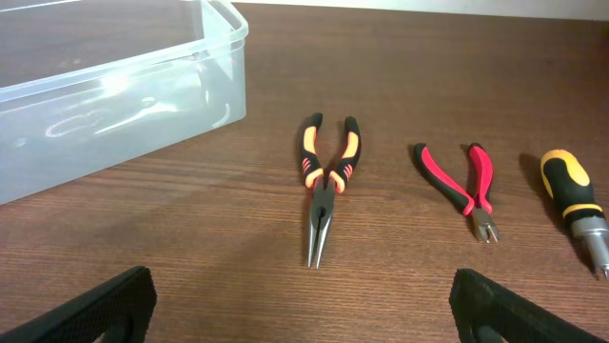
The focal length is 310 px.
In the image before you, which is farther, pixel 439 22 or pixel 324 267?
pixel 439 22

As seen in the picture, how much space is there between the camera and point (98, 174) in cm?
27.5

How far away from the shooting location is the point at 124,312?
80mm

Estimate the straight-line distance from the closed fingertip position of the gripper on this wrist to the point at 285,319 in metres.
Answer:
0.124

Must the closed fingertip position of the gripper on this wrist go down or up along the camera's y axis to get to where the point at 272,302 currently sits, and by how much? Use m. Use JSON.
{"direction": "down", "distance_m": 0.054}

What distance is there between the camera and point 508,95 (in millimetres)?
385

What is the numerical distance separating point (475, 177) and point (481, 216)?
0.171 feet

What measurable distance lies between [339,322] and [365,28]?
45.0cm

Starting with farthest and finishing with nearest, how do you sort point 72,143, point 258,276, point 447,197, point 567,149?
point 567,149 → point 447,197 → point 72,143 → point 258,276

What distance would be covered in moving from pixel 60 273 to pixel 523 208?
371mm

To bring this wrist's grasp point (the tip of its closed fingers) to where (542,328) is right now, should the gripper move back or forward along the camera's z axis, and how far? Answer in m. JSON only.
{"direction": "back", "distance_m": 0.034}

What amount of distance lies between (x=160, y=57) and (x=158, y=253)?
14.7cm

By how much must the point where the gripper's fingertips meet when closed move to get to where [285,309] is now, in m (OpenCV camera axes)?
(-0.010, 0.058, 0.111)

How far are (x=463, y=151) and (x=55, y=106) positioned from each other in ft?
1.161

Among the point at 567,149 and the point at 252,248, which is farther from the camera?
the point at 567,149

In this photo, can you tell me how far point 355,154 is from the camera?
28.2cm

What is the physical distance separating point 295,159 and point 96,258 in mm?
178

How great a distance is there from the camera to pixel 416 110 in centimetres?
35.6

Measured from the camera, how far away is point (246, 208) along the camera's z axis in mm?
258

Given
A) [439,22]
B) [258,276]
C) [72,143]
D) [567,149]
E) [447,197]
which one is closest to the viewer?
[258,276]

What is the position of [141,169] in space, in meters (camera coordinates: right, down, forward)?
(-0.147, -0.002, 0.281)

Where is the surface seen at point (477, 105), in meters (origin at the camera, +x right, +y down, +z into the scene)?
(0.211, -0.079, 0.369)

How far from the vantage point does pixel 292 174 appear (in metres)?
0.284

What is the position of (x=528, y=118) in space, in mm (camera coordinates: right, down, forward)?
(264, -61, 355)

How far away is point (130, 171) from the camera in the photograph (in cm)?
27.8

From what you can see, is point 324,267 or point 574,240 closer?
point 324,267

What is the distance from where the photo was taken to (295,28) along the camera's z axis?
487 millimetres
